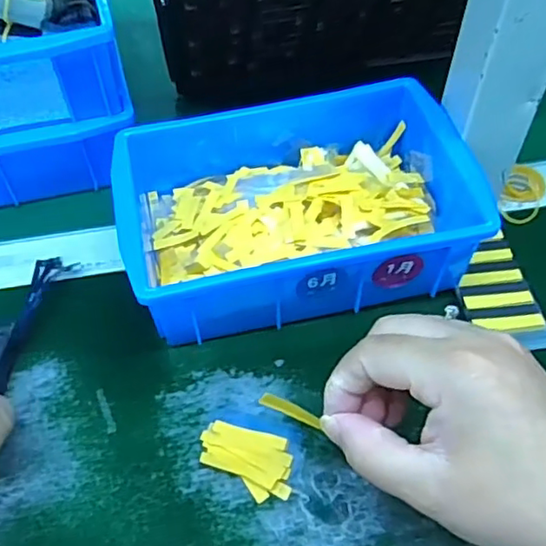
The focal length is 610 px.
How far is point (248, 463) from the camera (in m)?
0.308
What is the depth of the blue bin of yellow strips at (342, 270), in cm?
37.8
